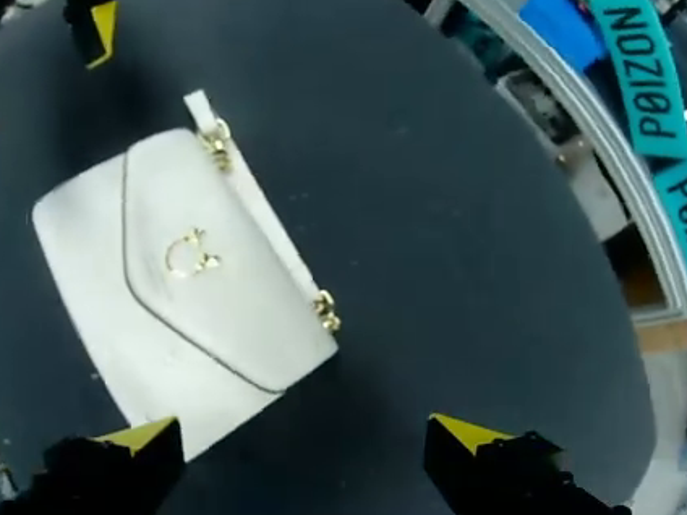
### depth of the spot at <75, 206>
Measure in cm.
Close to 17.5 centimetres.

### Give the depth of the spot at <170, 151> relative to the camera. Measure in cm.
Somewhere near 20.6 centimetres.

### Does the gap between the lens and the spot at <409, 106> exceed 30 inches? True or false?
False.

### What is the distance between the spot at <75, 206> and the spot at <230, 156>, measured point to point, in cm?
Looks like 13.2 centimetres.

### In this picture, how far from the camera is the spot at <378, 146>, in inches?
Roughly 12.2 inches.

